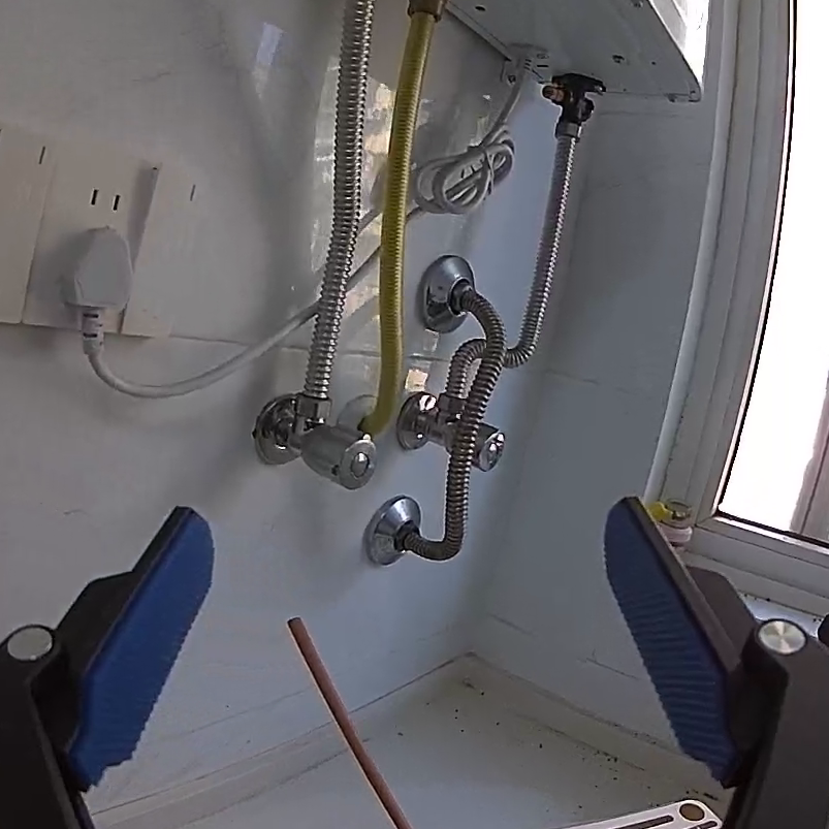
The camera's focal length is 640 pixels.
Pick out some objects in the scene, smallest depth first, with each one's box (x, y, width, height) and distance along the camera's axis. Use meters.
1. white power plug: [63, 227, 70, 86], 0.267 m
2. white wall socket: [21, 140, 136, 191], 0.270 m
3. silver metal hose: [398, 291, 109, 271], 0.441 m
4. chrome valve: [395, 392, 111, 80], 0.509 m
5. silver metal hose: [446, 133, 133, 264], 0.512 m

